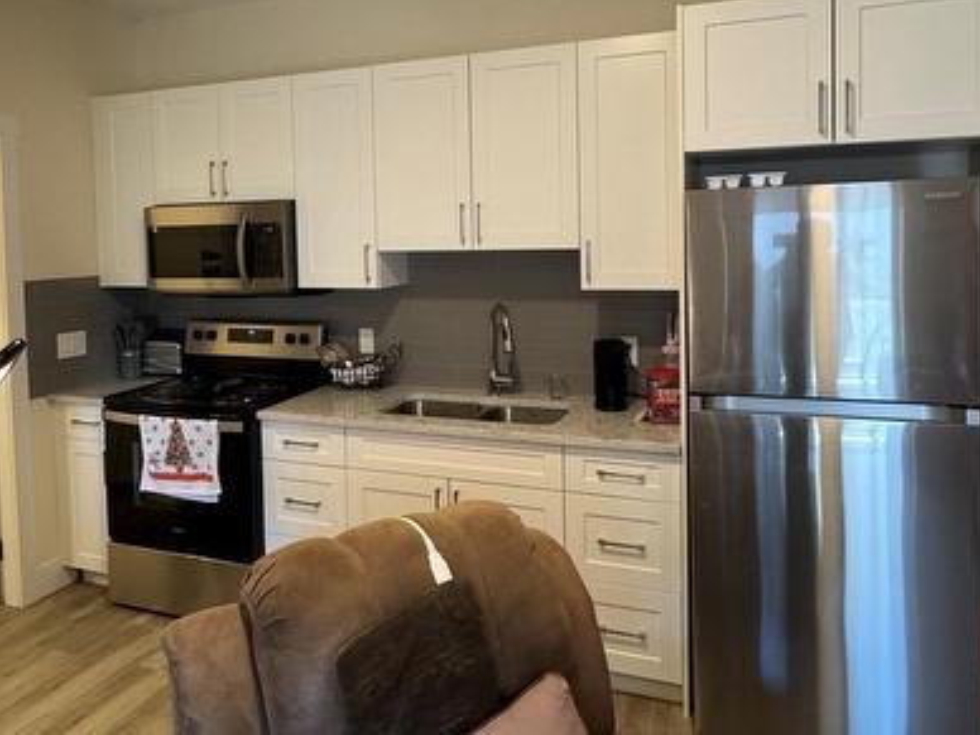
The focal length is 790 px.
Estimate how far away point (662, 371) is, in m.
2.836
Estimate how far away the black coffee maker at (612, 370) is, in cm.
302.7
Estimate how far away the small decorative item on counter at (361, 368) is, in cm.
357.4
